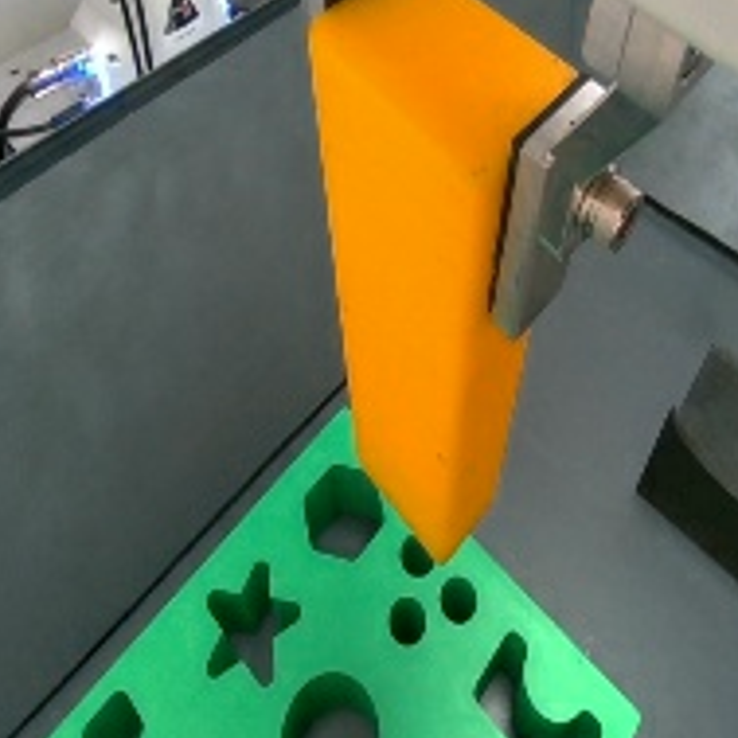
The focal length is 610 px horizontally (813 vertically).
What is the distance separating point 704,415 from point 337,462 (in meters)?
0.288

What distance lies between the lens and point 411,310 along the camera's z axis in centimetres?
14.6

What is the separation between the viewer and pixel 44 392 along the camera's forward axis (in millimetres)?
389

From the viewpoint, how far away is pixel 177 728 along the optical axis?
33.6cm

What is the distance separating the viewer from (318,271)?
1.582 ft

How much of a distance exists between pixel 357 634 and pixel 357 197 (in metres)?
0.258

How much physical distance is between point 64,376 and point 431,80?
0.348 m

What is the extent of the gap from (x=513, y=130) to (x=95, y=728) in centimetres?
34.6

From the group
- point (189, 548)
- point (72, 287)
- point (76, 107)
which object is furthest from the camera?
point (76, 107)

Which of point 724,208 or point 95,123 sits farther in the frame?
point 724,208

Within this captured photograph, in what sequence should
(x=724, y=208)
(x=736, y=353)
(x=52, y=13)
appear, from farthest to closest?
(x=52, y=13)
(x=724, y=208)
(x=736, y=353)

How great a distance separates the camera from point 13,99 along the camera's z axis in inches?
24.52

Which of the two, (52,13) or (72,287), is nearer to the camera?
(72,287)

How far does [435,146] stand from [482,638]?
286 millimetres

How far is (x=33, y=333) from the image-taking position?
15.17 inches

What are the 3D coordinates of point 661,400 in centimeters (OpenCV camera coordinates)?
(23.6, 1.9, 48.2)

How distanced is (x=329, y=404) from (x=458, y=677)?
20.3cm

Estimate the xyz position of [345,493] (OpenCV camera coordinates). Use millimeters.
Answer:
(-16, 65, 430)

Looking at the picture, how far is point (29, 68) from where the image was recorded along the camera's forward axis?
72.9 cm

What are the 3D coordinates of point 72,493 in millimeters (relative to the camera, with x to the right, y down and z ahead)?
(-189, 59, 398)

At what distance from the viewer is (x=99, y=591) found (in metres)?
0.406

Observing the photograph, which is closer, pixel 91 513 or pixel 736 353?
pixel 91 513

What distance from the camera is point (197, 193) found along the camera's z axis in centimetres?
43.4
